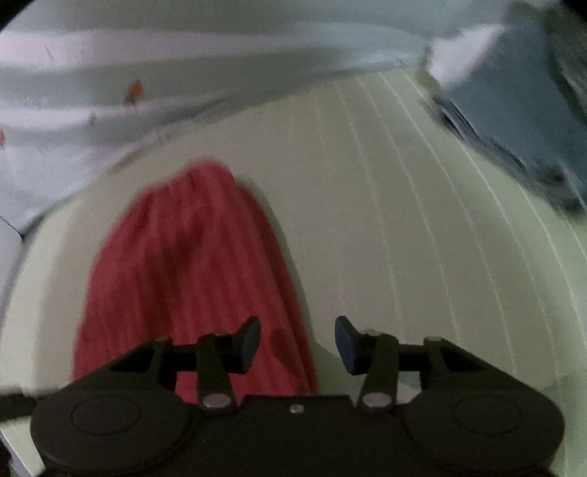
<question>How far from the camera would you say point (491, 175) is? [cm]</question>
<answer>20.2 cm</answer>
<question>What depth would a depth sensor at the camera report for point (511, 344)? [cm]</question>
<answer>12.9 cm</answer>
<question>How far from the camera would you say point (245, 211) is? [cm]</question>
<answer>23.0 cm</answer>
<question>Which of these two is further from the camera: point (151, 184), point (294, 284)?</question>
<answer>point (151, 184)</answer>
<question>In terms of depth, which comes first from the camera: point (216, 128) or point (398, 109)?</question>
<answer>point (398, 109)</answer>
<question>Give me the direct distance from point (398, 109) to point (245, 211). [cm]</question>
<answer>22.9 cm</answer>
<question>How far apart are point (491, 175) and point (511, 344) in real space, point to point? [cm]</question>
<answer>15.6 cm</answer>
